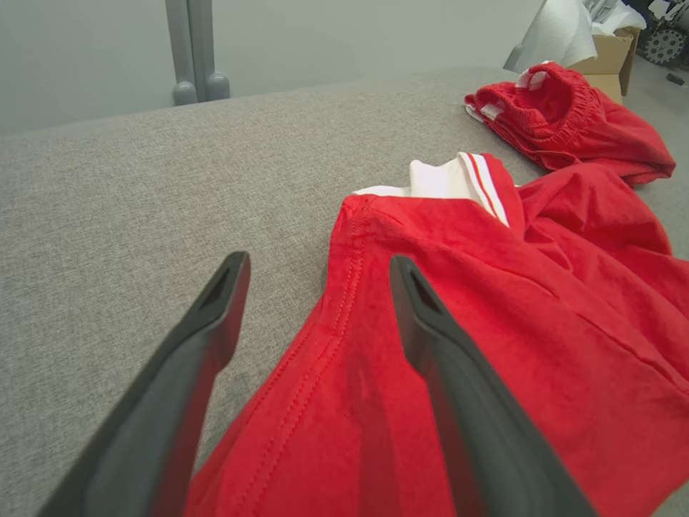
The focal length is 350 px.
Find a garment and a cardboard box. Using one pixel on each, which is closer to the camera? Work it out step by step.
Garment: pixel (552, 115), depth ≈ 28.8 cm
Cardboard box: pixel (603, 69), depth ≈ 102.1 cm
Compare the depths: 28.8 < 102.1
Closer: garment
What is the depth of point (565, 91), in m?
0.28
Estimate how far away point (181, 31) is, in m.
0.49
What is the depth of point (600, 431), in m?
0.14
